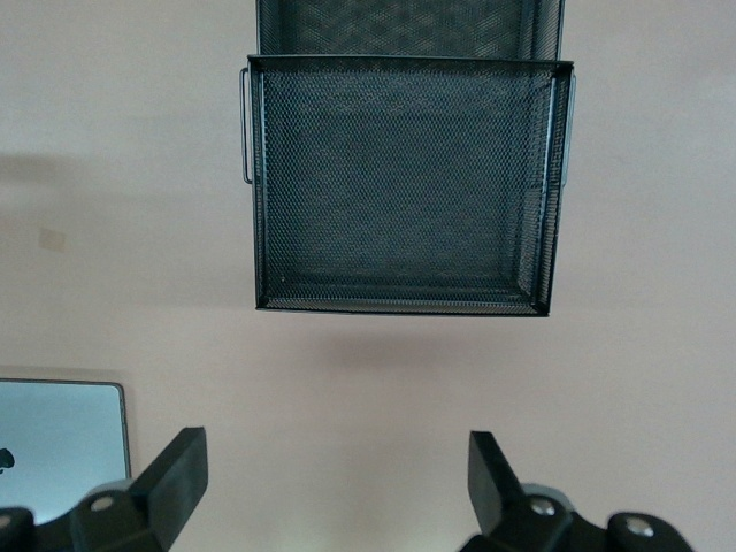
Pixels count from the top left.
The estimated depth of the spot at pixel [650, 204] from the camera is 50 centimeters.
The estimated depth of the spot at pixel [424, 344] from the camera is 54 centimeters.
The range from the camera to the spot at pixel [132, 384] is 55 centimeters.
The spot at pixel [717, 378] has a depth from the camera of 54 centimeters.
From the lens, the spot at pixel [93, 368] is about 55 centimeters away.
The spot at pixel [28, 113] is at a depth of 49 centimeters.
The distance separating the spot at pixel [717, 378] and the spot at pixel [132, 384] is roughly 72 centimeters.
